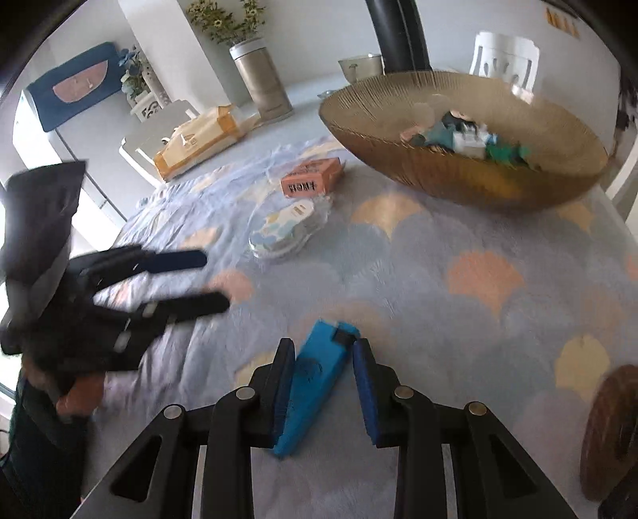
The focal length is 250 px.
<question>Next, the distance between the big bowl at pixel (458, 175) and the blue box at pixel (315, 379).</question>
<answer>The distance is about 12.5 centimetres.</answer>
<question>What's the range from the camera to the blue box at pixel (315, 379)?</question>
<answer>About 11.5 centimetres from the camera.</answer>
<question>Checking: how far is the big bowl at pixel (458, 175) from my camera right now?</question>
<answer>Approximately 10.1 centimetres.</answer>
<question>What's the camera's distance to the surface at (321, 316)?</question>
<answer>The surface at (321, 316) sits about 15.0 centimetres away.</answer>
<question>Which is further off, the surface at (400, 129) or the surface at (479, 296)?</question>
<answer>It's the surface at (400, 129).</answer>
